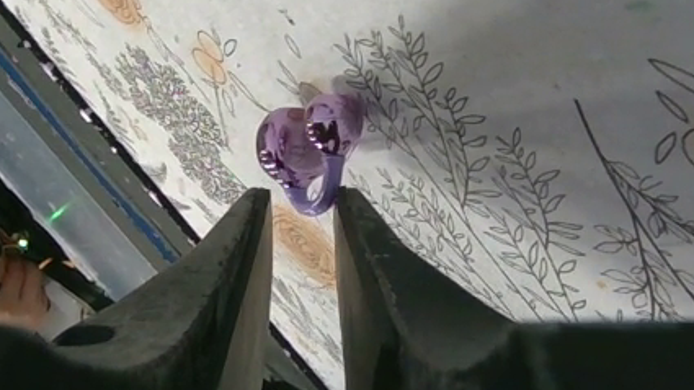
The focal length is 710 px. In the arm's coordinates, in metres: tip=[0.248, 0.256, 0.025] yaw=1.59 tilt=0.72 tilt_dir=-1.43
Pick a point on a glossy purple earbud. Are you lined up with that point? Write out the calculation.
Glossy purple earbud: pixel (307, 139)
Spot straight below the gripper: (339, 166)
Offset right in the image ≈ -0.008 m
Offset up in the image ≈ 0.004 m
Image right, in the arm's axes = (cos(yaw), sin(yaw)) = (cos(1.59), sin(1.59)) = (-0.019, 1.000)
Image up, in the arm's axes = (-sin(yaw), cos(yaw)) = (-1.000, -0.019)
Move = offset right × image right + offset up × image up = -0.008 × (-0.019, 1.000) + 0.004 × (-1.000, -0.019) = (-0.004, -0.008) m
Target = tip + move = (0.248, 0.256) + (-0.004, -0.008) = (0.244, 0.248) m
Distance to move = √((-0.004)² + (-0.008)²) = 0.009 m
Lined up (within 0.02 m)? 0.009 < 0.02, so yes
